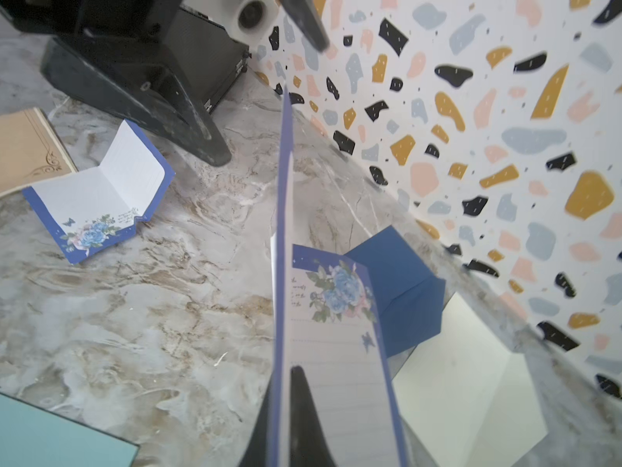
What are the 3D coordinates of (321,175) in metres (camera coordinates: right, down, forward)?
(0.017, -0.102, 0.495)

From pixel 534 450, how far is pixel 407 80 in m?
0.513

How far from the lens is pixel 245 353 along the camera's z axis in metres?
0.293

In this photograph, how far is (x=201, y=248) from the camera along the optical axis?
1.105 ft

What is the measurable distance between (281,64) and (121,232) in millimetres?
469

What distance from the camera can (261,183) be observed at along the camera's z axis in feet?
1.414

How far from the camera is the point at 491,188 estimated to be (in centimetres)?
44.2

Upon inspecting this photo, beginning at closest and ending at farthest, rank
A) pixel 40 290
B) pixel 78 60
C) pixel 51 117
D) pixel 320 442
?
pixel 320 442 < pixel 78 60 < pixel 40 290 < pixel 51 117

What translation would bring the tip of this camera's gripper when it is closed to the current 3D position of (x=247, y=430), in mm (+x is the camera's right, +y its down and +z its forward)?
(-57, 133, 162)

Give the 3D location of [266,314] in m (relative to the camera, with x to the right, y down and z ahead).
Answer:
(-0.057, 0.094, 0.324)

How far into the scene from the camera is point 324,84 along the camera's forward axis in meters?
0.532

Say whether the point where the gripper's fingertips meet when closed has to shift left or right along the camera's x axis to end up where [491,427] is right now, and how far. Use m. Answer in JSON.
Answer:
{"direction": "right", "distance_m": 0.234}

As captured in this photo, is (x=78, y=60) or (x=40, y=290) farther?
(x=40, y=290)

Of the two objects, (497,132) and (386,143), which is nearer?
(497,132)

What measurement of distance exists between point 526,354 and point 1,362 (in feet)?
2.179

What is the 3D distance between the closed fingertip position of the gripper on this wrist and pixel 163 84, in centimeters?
14.6

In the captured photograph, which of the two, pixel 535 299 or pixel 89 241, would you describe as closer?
pixel 89 241

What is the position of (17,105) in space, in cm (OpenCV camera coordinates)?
(-42.9, -17.4, 34.5)

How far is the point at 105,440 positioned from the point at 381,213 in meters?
0.466

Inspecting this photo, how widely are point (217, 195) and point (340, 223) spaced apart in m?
0.204

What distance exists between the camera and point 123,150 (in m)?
0.327

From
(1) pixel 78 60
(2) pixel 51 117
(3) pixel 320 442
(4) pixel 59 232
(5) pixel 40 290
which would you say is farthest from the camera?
(2) pixel 51 117

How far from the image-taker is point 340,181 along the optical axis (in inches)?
19.84

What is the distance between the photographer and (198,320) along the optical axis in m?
0.292

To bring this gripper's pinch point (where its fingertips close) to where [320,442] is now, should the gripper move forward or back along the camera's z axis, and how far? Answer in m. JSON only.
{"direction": "back", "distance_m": 0.032}

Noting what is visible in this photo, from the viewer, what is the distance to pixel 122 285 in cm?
28.1

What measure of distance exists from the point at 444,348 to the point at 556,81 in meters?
0.347
